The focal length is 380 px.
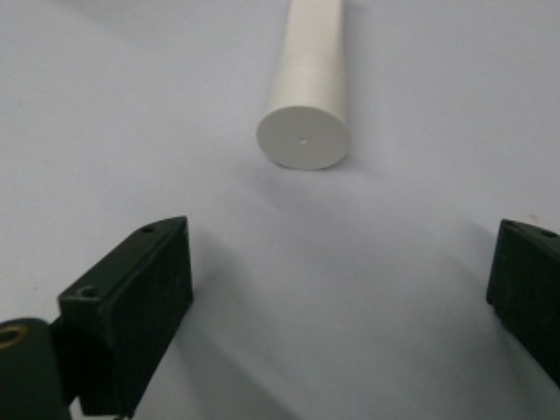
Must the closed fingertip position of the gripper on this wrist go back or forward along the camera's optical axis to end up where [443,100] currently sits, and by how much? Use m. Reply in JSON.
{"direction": "forward", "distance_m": 0.021}

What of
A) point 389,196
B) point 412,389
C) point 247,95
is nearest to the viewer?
point 412,389

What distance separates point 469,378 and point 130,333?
0.258 ft

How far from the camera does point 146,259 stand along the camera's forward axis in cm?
6.9

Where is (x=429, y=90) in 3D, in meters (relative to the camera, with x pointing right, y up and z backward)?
(0.055, 0.044, -0.135)

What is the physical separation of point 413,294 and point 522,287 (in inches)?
1.18

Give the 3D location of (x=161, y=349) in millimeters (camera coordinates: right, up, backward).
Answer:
(-23, -27, -75)

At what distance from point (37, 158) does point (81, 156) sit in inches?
0.56

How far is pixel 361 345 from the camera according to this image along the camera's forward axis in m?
0.095

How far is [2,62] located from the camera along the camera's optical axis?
0.151 meters

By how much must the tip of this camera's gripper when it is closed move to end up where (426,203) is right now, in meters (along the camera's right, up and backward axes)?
(0.029, 0.008, -0.002)

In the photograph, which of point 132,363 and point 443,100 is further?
point 443,100

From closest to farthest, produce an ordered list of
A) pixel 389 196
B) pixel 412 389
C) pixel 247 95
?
1. pixel 412 389
2. pixel 389 196
3. pixel 247 95

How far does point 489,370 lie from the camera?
91mm

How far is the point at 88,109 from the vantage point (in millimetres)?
137

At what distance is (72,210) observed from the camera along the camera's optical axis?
118 mm

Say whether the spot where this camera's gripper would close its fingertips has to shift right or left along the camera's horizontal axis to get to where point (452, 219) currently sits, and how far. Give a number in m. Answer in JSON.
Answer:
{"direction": "right", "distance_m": 0.036}

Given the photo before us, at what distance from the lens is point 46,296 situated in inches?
4.15

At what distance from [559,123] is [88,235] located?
0.157 m

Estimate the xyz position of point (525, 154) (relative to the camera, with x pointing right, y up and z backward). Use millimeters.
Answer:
(81, 18, -120)

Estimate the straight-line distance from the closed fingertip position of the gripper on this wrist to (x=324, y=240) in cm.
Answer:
0.4

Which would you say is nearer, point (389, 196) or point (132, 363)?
point (132, 363)

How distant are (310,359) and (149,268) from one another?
0.048 m

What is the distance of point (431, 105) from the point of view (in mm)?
132

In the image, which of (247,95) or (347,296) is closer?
(347,296)

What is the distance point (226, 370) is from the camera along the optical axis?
94mm

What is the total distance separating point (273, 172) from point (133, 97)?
6.1 centimetres
